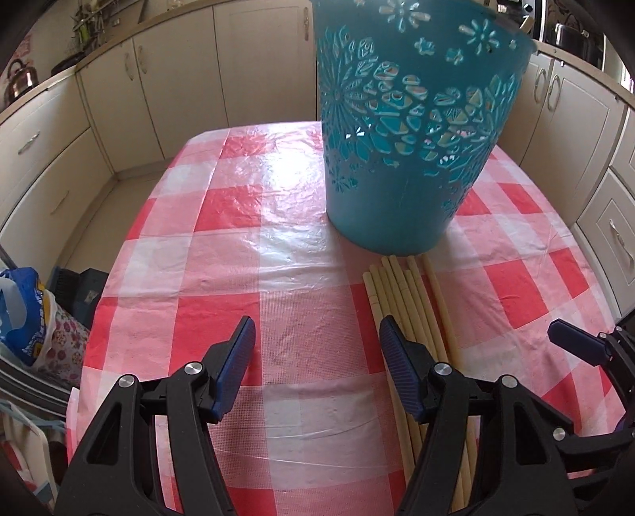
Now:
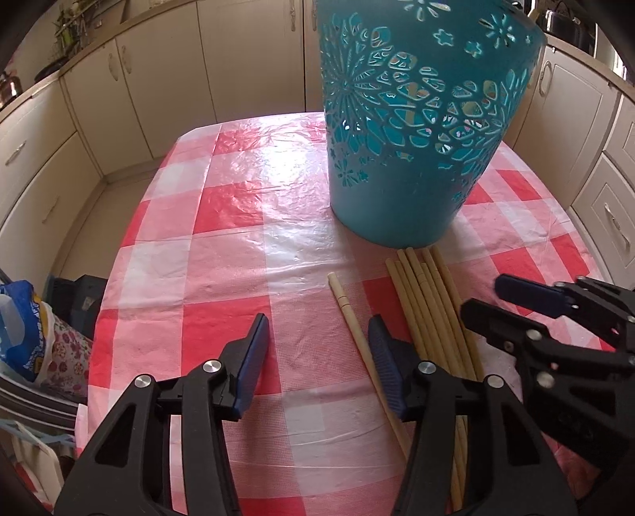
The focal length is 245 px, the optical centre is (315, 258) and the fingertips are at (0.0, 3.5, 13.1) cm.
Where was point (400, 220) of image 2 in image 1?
[389, 226]
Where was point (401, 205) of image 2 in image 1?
[389, 211]
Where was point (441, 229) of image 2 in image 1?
[433, 238]
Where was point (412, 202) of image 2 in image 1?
[400, 208]
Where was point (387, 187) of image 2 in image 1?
[375, 193]
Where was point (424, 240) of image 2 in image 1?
[415, 248]
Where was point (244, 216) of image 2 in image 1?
[243, 217]
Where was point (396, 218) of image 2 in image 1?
[385, 224]
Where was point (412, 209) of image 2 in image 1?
[400, 215]
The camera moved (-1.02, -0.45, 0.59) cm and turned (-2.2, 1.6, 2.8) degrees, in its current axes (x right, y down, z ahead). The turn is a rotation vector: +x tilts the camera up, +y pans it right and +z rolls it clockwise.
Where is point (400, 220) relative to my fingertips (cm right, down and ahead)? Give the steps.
In image 1: (389, 226)
Lens distortion: too large to triangulate
Depth ≈ 13.9 cm
Right of the camera ≈ 5.1 cm
Down from the camera ≈ -2.3 cm
Offset = (right, down, depth) - fingertips = (5.1, -2.3, 13.9) - (0.0, 3.5, 13.1) = (5.1, -5.8, 0.8) cm
Would the fingertips close on that exact spot? no
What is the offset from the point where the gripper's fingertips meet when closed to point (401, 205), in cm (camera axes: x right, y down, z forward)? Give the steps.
In image 1: (389, 211)
Lens distortion: small
Without the rotation = (389, 211) rotated by (2.2, -1.6, -2.8) degrees = (380, 198)
Parallax in x = 380 - 401 = -21 px
Pixels from centre = 380 - 315 = 65 px
Depth = (focal length × move right - pixels from centre × move ahead) / parallax = (245 × (-1.02) - 65 × 0.59) / (-21) = (-249.9 - 38.35) / (-21) = -288.25 / (-21) = 13.7 cm
Right of the camera ≈ 5.1 cm
Down from the camera ≈ -3.2 cm
Offset = (right, down, depth) - fingertips = (5.1, -3.2, 13.7) - (0.0, 3.5, 13.1) = (5.1, -6.7, 0.6) cm
Would the fingertips close on that exact spot? no
